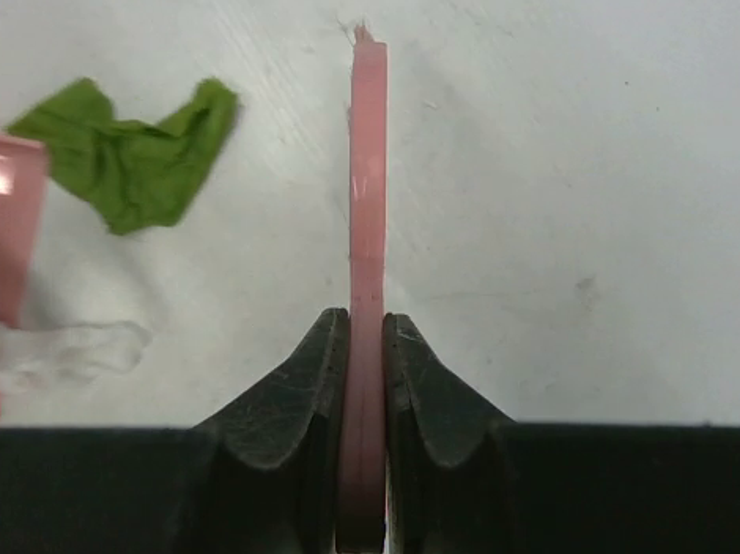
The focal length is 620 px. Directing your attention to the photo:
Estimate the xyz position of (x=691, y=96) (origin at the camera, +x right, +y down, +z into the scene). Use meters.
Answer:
(0.181, -0.101, 0.339)

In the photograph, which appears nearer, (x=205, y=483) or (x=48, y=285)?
(x=205, y=483)

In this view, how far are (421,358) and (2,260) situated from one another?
11.26 inches

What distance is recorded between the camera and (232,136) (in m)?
0.320

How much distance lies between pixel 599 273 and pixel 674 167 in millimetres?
73

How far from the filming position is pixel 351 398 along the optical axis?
0.120m

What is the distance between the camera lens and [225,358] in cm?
33.0

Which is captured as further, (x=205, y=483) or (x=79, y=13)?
(x=79, y=13)

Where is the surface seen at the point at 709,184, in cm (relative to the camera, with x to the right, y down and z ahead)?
(19.2, -5.2, 34.5)

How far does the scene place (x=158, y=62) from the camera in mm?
313

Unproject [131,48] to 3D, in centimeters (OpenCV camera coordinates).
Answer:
(-12.2, -11.7, 31.1)

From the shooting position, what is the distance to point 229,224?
32.4cm

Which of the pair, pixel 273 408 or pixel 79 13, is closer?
pixel 273 408

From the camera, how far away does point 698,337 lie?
35.3cm

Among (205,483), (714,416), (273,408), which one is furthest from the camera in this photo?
(714,416)

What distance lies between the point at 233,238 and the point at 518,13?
19.5cm

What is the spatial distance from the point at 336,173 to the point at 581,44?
0.500 feet

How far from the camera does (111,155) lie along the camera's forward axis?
314mm

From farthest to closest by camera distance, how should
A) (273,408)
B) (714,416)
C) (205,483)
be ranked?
(714,416), (273,408), (205,483)

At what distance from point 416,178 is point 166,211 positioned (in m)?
0.132

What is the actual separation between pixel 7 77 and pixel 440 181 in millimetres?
227

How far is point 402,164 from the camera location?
329 mm

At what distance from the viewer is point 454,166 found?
1.088 ft
